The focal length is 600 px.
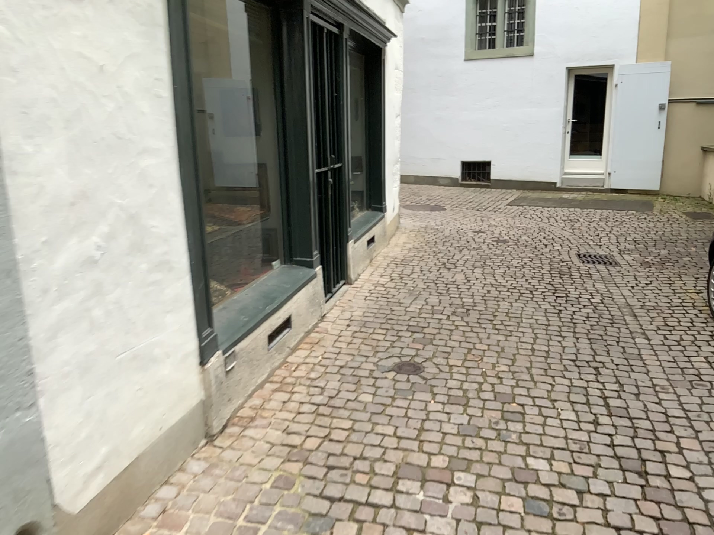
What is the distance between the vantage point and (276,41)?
3889 mm

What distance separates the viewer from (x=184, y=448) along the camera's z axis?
2562 millimetres

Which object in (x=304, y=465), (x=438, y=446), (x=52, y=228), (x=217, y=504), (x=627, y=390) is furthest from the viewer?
(x=627, y=390)

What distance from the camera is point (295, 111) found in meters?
4.05

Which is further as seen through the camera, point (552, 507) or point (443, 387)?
point (443, 387)

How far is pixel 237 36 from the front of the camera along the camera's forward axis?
388 cm

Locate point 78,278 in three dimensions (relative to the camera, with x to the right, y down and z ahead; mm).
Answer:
(-866, 35, 1890)

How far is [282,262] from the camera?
4.21 m

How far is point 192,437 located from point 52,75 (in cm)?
159

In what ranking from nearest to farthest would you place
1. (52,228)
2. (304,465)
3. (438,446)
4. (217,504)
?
(52,228) < (217,504) < (304,465) < (438,446)

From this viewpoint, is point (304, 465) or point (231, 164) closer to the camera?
point (304, 465)

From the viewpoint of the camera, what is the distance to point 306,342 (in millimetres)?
3980

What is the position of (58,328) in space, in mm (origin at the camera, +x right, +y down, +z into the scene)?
(-889, 186, 1811)

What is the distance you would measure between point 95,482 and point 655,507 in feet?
6.79

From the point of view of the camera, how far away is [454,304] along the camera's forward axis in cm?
483

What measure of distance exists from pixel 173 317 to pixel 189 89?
99cm

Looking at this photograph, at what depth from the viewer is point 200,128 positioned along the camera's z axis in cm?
402

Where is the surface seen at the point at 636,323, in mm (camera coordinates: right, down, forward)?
(2090, 407, 4371)

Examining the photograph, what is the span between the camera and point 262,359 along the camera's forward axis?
3.43m

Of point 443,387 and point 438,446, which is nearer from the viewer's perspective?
point 438,446

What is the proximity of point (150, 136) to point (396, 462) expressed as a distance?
5.50ft

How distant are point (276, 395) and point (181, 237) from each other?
1.10 m

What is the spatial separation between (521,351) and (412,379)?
0.86 meters
